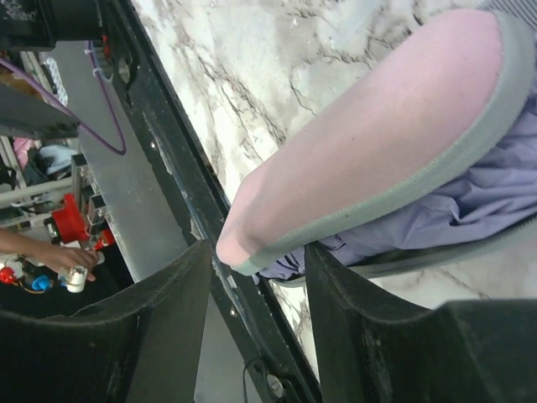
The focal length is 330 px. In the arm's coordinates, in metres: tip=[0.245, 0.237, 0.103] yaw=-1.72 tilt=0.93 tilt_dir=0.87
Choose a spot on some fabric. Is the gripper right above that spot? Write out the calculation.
Fabric: at (451, 87)
Going straight down, the gripper lands at: (260, 245)
Offset right in the picture ≈ 0.062 m
Offset up in the picture ≈ 0.072 m
Picture right, in the arm's axes = (cos(yaw), sin(yaw)) = (cos(-1.72), sin(-1.72)) = (-0.149, -0.989)
Picture up, in the arm's axes = (-sin(yaw), cos(yaw)) = (0.989, -0.149)
Move = offset right × picture right + offset up × picture up = 0.062 × (-0.149, -0.989) + 0.072 × (0.989, -0.149) = (0.062, -0.072) m
New position = tip + move = (0.245, 0.237) + (0.062, -0.072) = (0.307, 0.165) m
Distance to move = √(0.062² + (-0.072)²) = 0.095 m
Lined up (within 0.02 m)? 0.095 ≥ 0.02, so no
